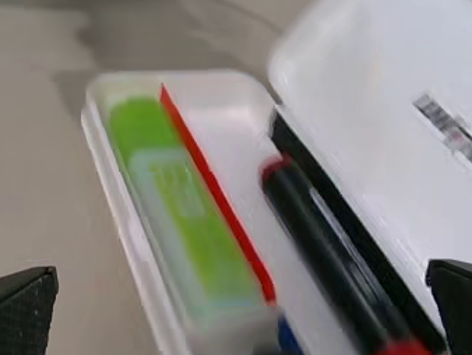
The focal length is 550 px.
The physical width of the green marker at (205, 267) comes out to 2.8 centimetres.
